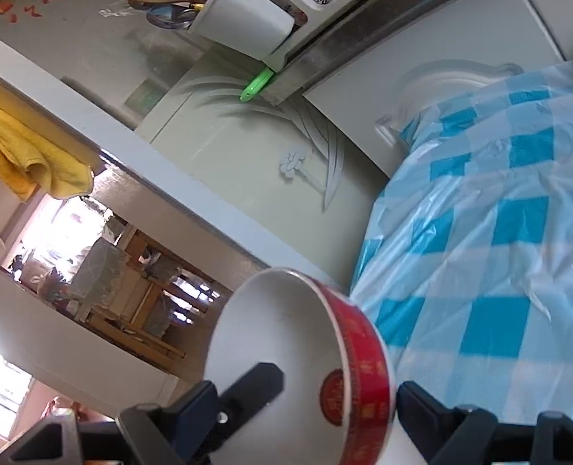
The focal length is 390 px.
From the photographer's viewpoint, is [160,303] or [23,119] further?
[160,303]

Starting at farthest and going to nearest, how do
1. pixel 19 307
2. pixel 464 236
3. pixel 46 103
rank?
pixel 19 307 → pixel 46 103 → pixel 464 236

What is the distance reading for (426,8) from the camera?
16.31 inches

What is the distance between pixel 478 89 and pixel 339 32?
0.674ft

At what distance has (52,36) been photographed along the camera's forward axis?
52.0 cm

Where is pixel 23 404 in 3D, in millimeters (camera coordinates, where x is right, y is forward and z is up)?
(-3320, 3706, -1950)

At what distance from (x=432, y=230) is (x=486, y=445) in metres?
0.36

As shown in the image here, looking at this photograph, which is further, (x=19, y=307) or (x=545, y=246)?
(x=19, y=307)

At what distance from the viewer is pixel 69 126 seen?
1.625 ft

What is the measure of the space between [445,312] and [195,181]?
0.41 metres

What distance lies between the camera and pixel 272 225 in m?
0.69

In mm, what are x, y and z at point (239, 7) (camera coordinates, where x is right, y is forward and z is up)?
(-68, 478, 315)

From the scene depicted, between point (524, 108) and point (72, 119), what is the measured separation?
1.943 ft

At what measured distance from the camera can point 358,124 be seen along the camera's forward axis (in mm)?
656

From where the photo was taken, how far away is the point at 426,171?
46.6 cm

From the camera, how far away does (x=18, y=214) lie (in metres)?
4.33

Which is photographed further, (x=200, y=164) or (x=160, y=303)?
(x=160, y=303)

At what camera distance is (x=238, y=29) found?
508 millimetres

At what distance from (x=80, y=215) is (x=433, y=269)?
14.012ft

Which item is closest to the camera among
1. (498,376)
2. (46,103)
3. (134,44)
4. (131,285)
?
(498,376)

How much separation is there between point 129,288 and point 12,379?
318.4cm

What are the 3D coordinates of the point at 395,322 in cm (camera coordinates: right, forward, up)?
(10.5, 36.1, -8.6)

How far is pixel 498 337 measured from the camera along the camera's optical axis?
0.880 ft
